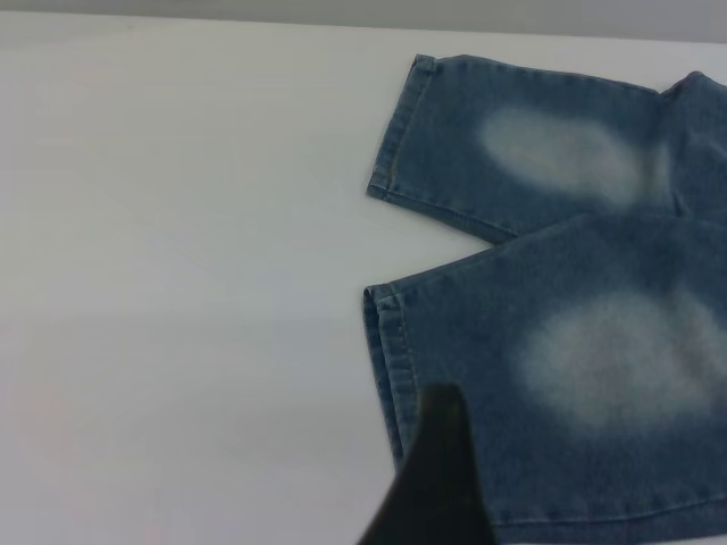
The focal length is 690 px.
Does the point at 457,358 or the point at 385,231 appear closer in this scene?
the point at 457,358

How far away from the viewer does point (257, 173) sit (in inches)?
22.77

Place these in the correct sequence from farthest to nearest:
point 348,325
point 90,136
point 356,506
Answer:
point 90,136 > point 348,325 > point 356,506

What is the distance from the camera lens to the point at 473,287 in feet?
1.631

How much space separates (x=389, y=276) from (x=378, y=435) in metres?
0.127

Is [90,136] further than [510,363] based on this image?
Yes

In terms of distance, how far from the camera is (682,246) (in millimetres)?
510

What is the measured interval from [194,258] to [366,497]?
22.1 centimetres

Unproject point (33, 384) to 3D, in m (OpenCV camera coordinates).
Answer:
(-0.220, 0.068, 0.459)

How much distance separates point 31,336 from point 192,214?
147 mm

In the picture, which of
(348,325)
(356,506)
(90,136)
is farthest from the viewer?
(90,136)

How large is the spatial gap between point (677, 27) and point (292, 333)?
55.3cm

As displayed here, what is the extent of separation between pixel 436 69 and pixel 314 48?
12.2 centimetres

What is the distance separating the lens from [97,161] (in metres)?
0.574

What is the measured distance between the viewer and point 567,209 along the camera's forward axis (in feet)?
1.828

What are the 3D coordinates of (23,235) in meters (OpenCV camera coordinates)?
(-0.261, -0.034, 0.527)

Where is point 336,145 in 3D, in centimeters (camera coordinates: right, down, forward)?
(-3.0, -11.6, 60.2)

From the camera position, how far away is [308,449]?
444 mm

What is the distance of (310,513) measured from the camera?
42.0 cm

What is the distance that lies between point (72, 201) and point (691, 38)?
647 millimetres

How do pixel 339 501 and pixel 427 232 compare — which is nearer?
pixel 339 501

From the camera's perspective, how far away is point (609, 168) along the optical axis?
58.7cm

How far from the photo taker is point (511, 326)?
0.479 meters
